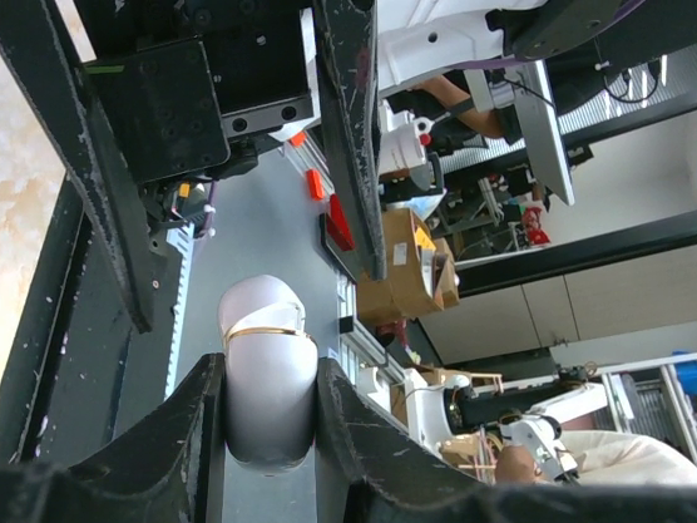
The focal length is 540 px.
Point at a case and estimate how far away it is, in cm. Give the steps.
Location: (267, 378)
Edge pixels: (263, 275), (277, 472)
Size in the image = sqrt((277 - 263)^2 + (472 - 275)^2) = 197 px
Actual size: about 4.8 cm
Distance = focal length * actual size / size in the image = 540 * 4.8 / 197 = 13.2 cm
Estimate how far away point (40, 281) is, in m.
0.414
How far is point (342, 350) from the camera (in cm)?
90.2
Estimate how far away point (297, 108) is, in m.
0.209
